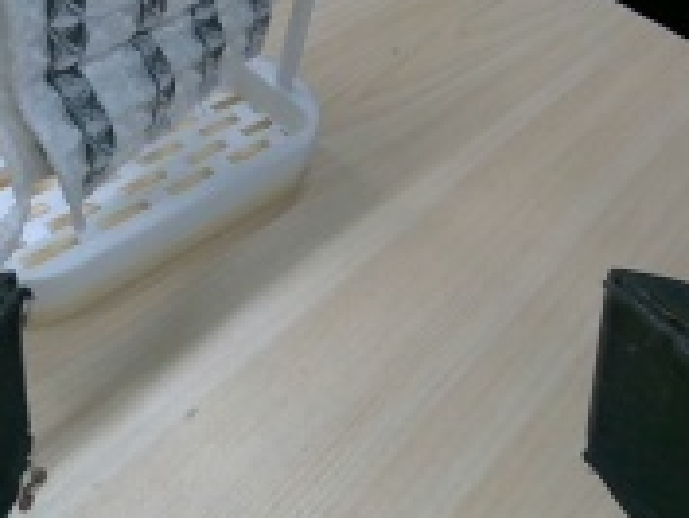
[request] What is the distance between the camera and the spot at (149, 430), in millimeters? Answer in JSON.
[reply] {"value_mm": 253}
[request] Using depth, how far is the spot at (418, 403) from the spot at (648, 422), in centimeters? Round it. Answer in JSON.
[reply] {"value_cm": 20}
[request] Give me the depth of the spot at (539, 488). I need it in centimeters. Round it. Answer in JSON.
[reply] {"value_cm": 28}
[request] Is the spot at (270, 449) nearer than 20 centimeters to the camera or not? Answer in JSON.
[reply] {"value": false}
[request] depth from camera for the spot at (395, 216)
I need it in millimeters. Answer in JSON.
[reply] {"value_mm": 351}
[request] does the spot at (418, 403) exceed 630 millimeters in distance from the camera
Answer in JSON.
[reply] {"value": false}
